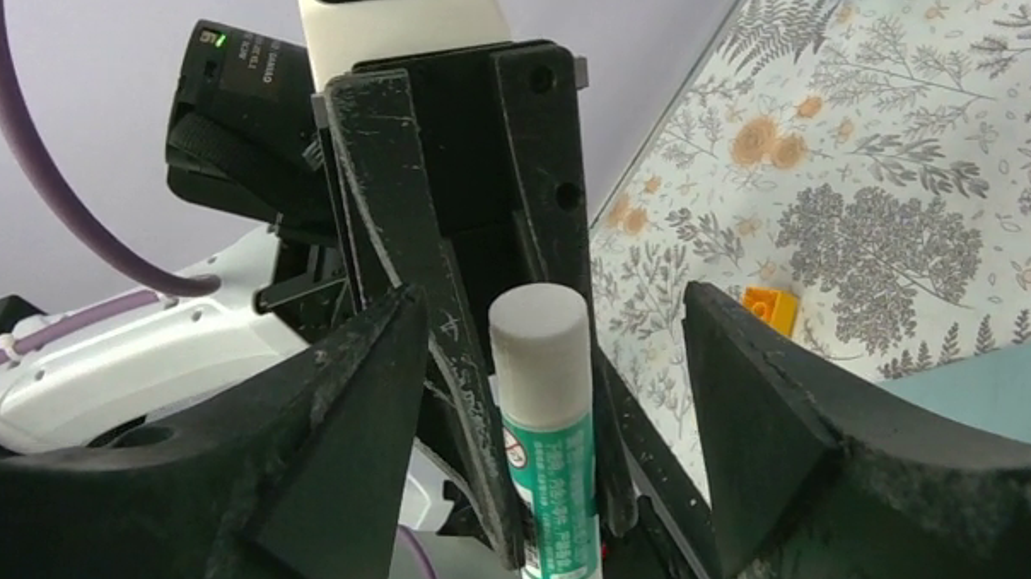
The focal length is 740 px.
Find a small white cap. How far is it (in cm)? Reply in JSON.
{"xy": [538, 313], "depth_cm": 14.4}
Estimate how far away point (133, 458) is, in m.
0.062
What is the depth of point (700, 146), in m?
0.665
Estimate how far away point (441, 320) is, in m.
0.177
